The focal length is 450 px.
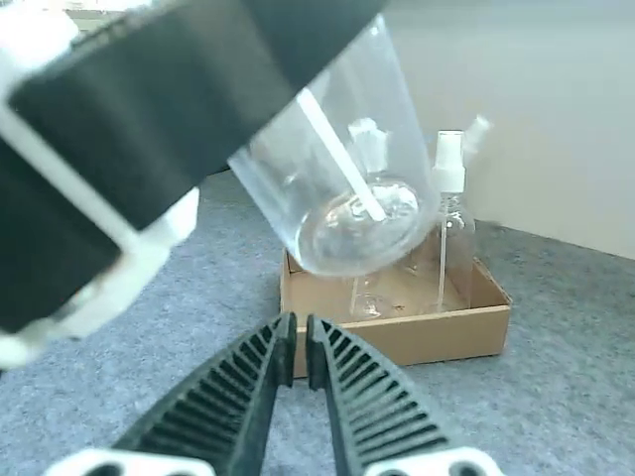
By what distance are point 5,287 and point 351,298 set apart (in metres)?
0.326

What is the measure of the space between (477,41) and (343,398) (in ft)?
1.463

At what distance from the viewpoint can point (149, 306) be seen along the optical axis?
399 mm

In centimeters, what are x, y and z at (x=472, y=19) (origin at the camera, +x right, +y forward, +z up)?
(14.1, 44.2, 21.6)

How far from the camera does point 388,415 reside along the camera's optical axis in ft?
0.284

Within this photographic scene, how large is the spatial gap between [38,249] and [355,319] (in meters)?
0.308

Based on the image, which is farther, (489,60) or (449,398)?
(489,60)

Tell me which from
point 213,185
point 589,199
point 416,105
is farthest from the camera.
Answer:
point 213,185

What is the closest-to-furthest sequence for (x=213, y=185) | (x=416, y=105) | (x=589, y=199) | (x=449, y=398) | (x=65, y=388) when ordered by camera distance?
(x=449, y=398)
(x=65, y=388)
(x=589, y=199)
(x=416, y=105)
(x=213, y=185)

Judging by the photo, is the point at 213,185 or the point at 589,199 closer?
the point at 589,199

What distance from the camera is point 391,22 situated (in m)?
0.504

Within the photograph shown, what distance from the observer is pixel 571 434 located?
0.834 feet

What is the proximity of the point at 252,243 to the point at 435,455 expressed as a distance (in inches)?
17.31

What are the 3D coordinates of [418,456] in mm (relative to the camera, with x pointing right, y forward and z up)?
(15, 75, -36)

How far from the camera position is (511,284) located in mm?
396

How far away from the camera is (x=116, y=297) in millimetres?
74

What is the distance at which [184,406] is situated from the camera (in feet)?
0.287

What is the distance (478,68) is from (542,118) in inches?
3.21

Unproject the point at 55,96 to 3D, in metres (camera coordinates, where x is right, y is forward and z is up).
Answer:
(-0.033, 0.054, 0.017)

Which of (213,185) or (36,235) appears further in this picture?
(213,185)

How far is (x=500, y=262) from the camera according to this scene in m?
0.429

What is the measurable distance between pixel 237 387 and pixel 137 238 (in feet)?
0.139

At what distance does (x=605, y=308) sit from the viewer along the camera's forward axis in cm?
35.5
